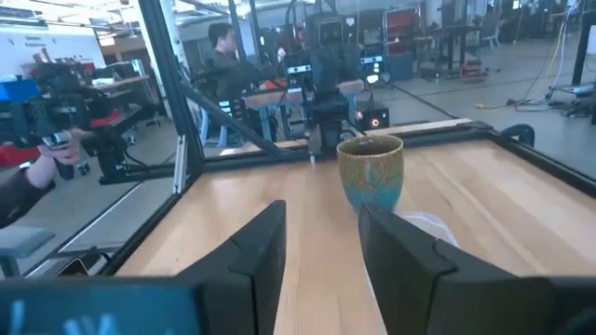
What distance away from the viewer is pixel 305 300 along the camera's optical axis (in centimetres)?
34.2

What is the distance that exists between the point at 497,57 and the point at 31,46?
5.764 meters

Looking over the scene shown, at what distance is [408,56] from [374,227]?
4700mm

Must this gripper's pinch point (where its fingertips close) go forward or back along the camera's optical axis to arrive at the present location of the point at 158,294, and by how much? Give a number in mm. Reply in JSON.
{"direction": "back", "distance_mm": 77}

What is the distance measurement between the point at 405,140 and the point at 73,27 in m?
4.252

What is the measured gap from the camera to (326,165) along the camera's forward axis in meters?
0.721

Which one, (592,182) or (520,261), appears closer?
(520,261)

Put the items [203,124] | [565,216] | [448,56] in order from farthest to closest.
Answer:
1. [448,56]
2. [203,124]
3. [565,216]

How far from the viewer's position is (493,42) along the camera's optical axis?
4.202 metres

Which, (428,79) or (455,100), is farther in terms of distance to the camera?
(428,79)

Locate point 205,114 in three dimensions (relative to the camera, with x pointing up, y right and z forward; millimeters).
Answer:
(133, -237, 766)

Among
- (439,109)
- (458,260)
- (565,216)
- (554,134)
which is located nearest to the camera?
(458,260)

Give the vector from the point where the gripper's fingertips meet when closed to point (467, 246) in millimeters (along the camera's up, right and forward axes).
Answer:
(-83, 207, 275)

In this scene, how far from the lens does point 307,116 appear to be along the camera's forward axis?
0.706m

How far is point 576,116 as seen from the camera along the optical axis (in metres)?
2.970

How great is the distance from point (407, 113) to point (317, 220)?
10.669ft

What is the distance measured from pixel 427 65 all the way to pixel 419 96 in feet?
2.111

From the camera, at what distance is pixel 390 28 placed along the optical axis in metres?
4.087

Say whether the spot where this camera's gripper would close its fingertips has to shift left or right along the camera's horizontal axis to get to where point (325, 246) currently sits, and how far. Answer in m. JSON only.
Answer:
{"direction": "right", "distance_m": 0.028}

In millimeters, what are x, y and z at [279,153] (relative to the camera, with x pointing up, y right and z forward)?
(36, -47, 769)

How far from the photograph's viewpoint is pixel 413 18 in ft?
13.315

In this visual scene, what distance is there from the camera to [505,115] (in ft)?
10.622

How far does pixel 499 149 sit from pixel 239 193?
57.5 cm

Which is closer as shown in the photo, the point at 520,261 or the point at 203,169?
the point at 520,261

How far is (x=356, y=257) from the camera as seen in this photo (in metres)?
0.397

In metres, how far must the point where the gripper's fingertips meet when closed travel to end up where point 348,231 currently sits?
0.361

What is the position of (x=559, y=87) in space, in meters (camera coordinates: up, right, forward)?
(0.868, 2.853, 3.263)
